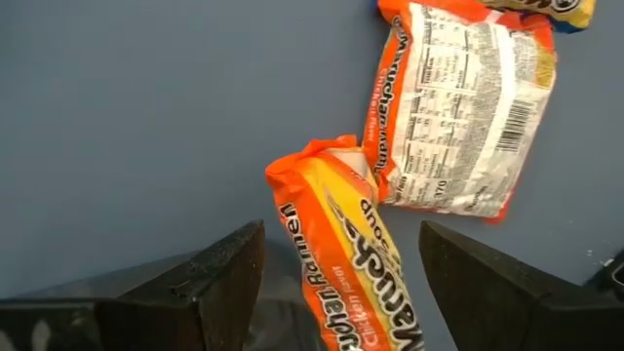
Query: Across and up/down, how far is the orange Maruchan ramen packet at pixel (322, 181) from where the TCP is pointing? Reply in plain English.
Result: For the TCP to aim directly at the orange Maruchan ramen packet at pixel (322, 181), the required in-plane correction is 0.3 in left and 0.5 in up.
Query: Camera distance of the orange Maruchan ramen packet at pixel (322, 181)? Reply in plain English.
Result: Seen from the camera, the orange Maruchan ramen packet at pixel (322, 181) lies at a depth of 4.7 in.
